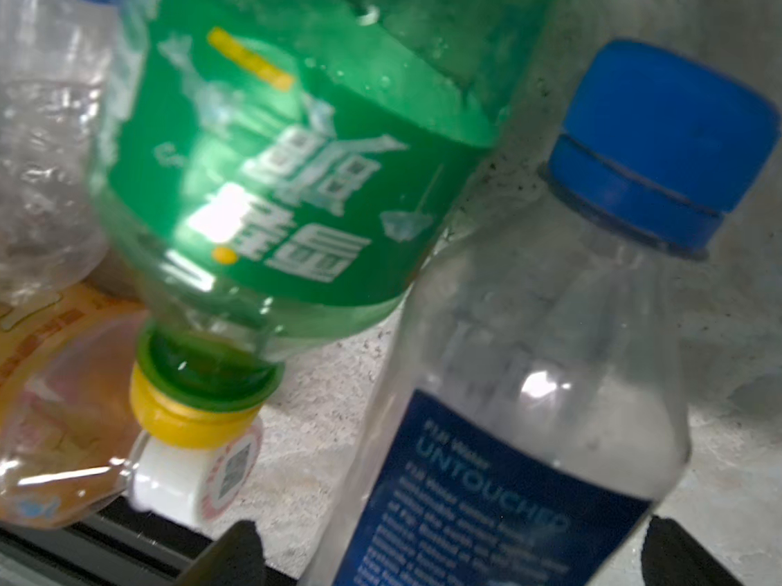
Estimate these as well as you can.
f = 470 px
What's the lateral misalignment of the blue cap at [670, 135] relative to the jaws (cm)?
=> 3cm to the right
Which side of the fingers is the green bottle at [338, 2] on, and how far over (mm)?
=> 12mm to the left
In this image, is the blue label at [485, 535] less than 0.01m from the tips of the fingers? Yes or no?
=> no
